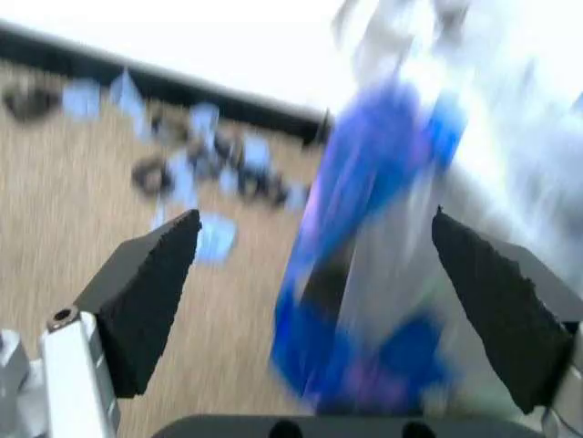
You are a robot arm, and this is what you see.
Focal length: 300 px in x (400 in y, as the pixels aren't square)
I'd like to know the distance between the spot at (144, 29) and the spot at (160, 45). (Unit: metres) 0.026
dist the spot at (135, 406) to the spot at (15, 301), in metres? 0.151
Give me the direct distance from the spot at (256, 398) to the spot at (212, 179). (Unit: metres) 0.261
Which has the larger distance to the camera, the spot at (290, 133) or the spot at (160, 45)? spot at (290, 133)
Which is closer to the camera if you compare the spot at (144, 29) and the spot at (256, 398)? spot at (256, 398)
